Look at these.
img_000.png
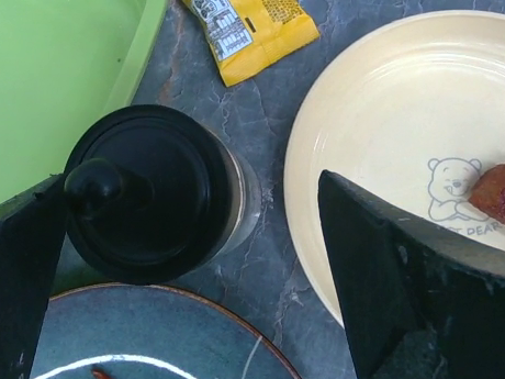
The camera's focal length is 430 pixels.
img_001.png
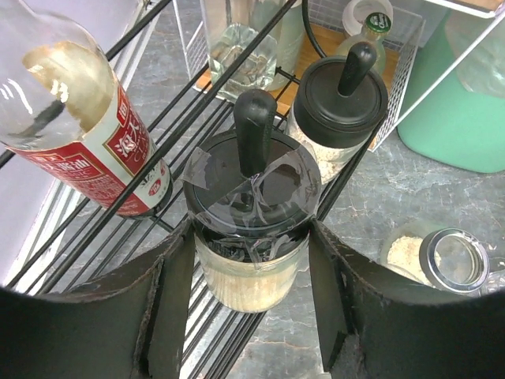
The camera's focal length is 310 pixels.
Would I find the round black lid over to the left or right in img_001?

Right

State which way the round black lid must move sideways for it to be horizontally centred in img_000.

Right

